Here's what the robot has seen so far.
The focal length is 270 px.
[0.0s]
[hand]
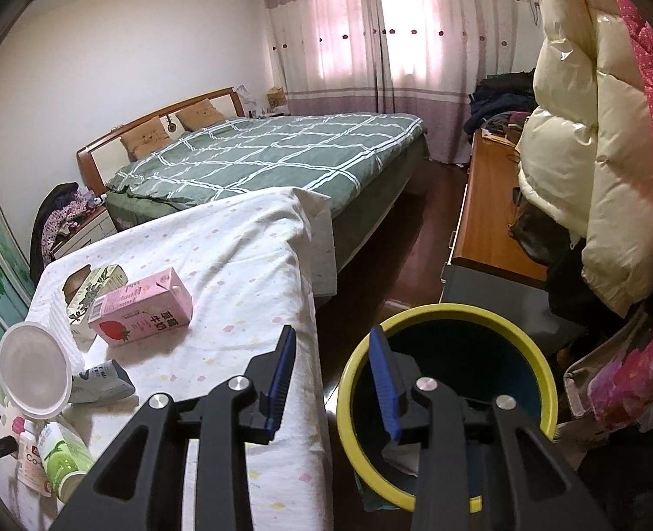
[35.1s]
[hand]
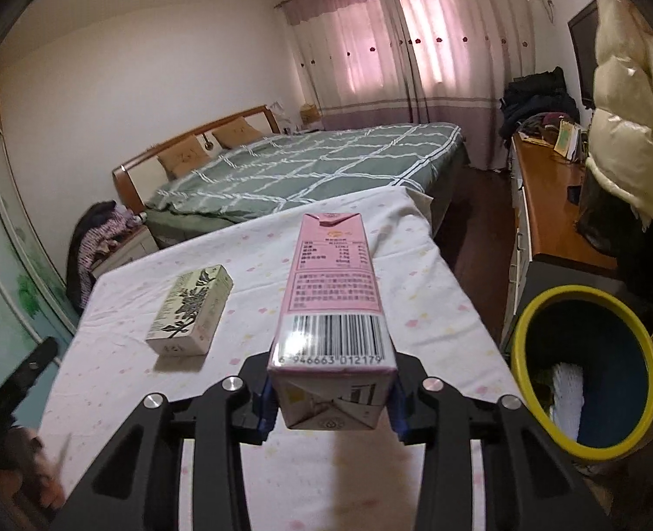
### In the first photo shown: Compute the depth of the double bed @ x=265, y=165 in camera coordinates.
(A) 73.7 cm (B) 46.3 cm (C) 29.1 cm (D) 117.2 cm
(D)

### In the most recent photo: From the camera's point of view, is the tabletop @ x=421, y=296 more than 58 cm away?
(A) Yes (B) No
(B)

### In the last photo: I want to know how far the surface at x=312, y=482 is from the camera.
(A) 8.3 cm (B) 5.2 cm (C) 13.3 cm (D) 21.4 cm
(C)

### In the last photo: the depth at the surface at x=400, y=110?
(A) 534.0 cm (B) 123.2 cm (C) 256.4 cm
(C)

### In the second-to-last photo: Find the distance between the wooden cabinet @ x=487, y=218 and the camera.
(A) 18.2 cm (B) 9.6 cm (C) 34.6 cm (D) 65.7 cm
(D)

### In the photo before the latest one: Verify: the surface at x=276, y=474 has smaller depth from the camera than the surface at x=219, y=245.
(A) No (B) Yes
(B)

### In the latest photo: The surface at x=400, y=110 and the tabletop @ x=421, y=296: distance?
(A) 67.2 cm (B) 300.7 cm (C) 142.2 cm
(B)

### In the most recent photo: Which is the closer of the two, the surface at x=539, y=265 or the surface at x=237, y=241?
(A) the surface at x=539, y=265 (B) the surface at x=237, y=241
(B)

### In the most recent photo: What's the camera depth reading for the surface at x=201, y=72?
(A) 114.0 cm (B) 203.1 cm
(B)

